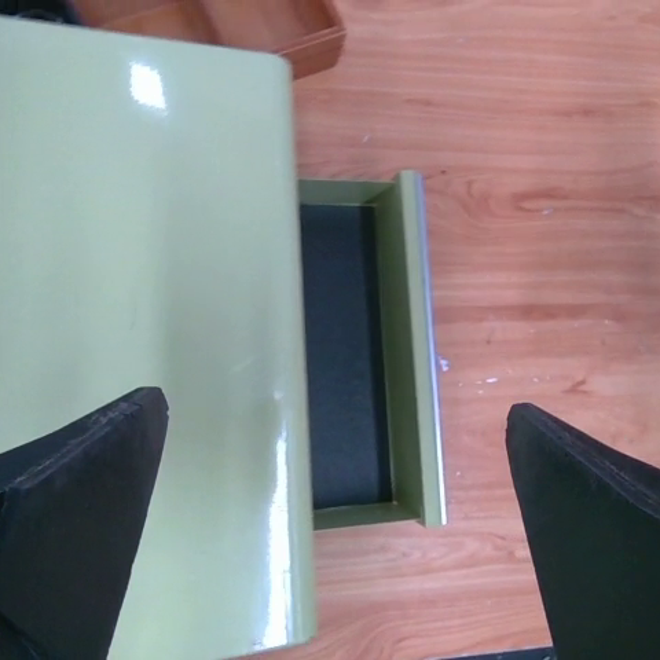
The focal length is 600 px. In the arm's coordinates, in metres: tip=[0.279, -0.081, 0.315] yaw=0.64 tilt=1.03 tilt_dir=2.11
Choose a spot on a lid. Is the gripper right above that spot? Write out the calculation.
Lid: pixel (123, 206)
Where the gripper would land: (293, 416)
Offset right in the image ≈ -0.077 m
Offset up in the image ≈ 0.087 m
Image right, in the arm's axes = (cos(yaw), sin(yaw)) = (cos(0.64), sin(0.64)) = (0.802, 0.597)
Image up, in the arm's axes = (-sin(yaw), cos(yaw)) = (-0.597, 0.802)
Move = offset right · image right + offset up · image up = -0.077 · (0.802, 0.597) + 0.087 · (-0.597, 0.802) = (-0.114, 0.024) m
Target = tip + move = (0.279, -0.081) + (-0.114, 0.024) = (0.165, -0.057) m
Distance to move = √((-0.114)² + 0.024²) = 0.116 m
Lined up (within 0.02 m)? 0.116 ≥ 0.02, so no
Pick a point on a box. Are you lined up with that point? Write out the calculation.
Box: pixel (292, 28)
Where the gripper would land: (293, 416)
Offset right in the image ≈ 0.004 m
Offset up in the image ≈ 0.308 m
Image right, in the arm's axes = (cos(yaw), sin(yaw)) = (cos(0.64), sin(0.64)) = (0.802, 0.597)
Image up, in the arm's axes = (-sin(yaw), cos(yaw)) = (-0.597, 0.802)
Move = offset right · image right + offset up · image up = 0.004 · (0.802, 0.597) + 0.308 · (-0.597, 0.802) = (-0.181, 0.249) m
Target = tip + move = (0.279, -0.081) + (-0.181, 0.249) = (0.098, 0.168) m
Distance to move = √((-0.181)² + 0.249²) = 0.308 m
Lined up (within 0.02 m)? 0.308 ≥ 0.02, so no
